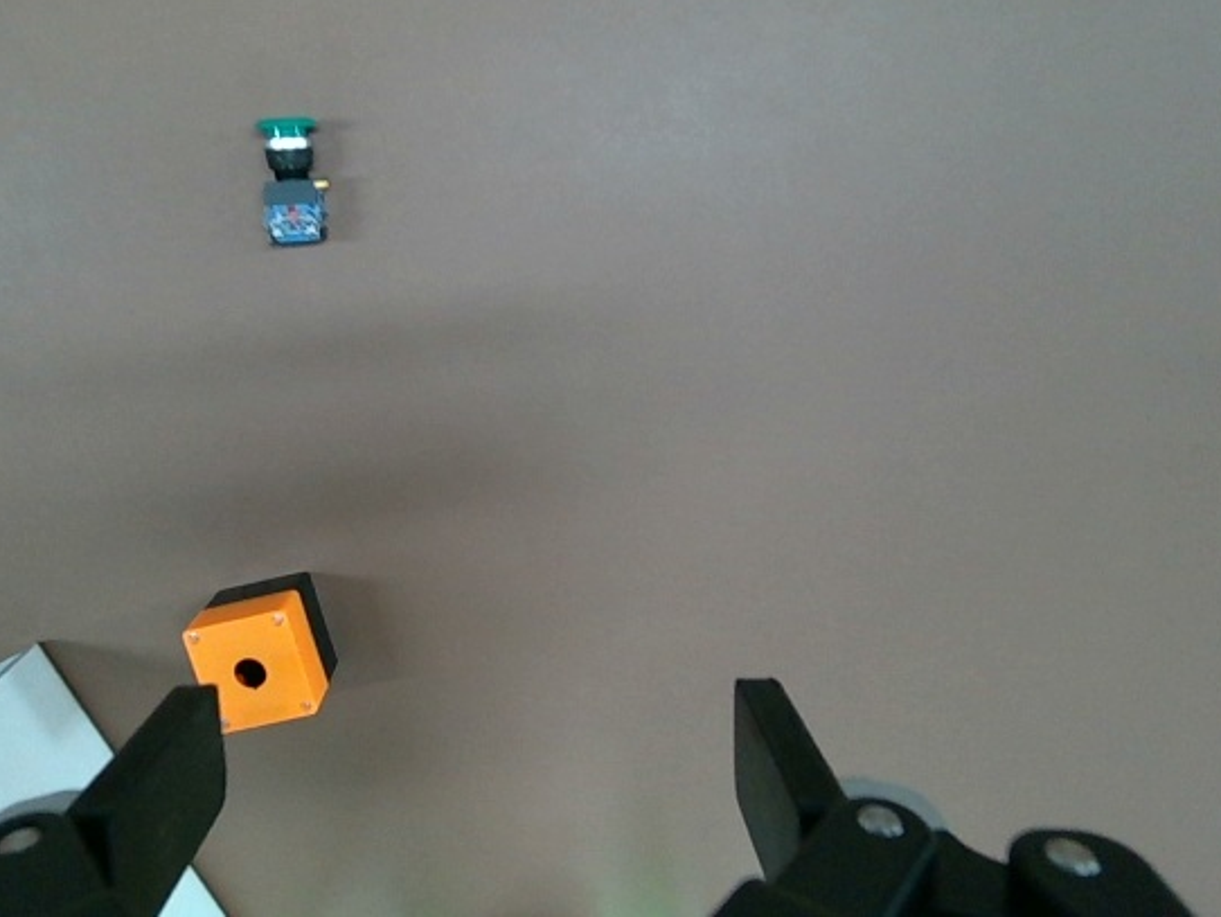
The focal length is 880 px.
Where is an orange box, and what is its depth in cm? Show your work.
Pixel: (257, 654)
Edges: (244, 597), (275, 725)
Apparent size = √((275 − 244)² + (725 − 597)²) = 132 px
True size ≈ 8.6 cm
Distance from the camera = focal length × true size / apparent size = 880 × 8.6 / 132 = 57.3 cm
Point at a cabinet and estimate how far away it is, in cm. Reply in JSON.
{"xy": [3, 785], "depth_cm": 54.5}
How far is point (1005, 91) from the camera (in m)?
0.556
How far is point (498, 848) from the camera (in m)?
0.671
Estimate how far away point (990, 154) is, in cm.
56.4
